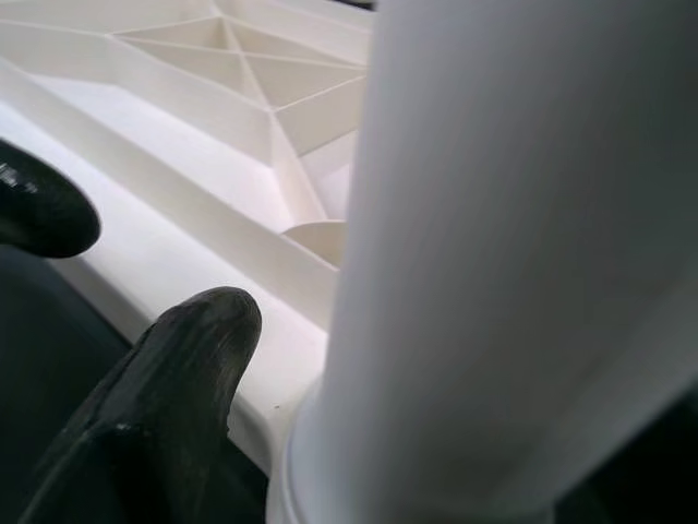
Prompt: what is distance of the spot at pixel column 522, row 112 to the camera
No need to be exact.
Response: The depth is 0.07 meters.

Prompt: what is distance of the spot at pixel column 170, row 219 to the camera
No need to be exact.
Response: The depth is 0.16 meters.

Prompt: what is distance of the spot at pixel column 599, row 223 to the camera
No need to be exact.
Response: The depth is 0.08 meters.

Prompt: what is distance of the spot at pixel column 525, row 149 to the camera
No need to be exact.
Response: The depth is 0.09 meters.

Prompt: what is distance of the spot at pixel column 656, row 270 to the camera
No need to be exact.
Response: The depth is 0.07 meters.

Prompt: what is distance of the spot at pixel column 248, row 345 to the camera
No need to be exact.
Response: The depth is 0.09 meters.

